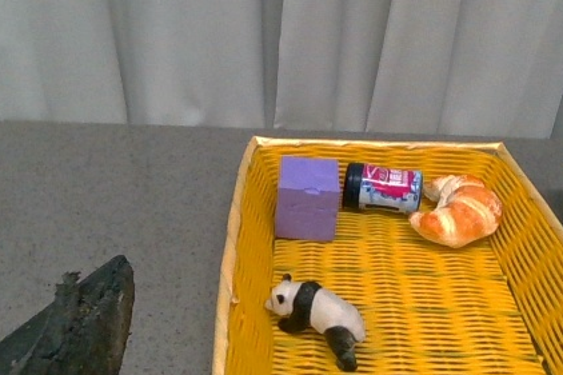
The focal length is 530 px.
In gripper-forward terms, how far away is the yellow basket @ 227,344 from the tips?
16.1 centimetres
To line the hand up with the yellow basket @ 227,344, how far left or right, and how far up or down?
left 5.8 centimetres, down 19.3 centimetres
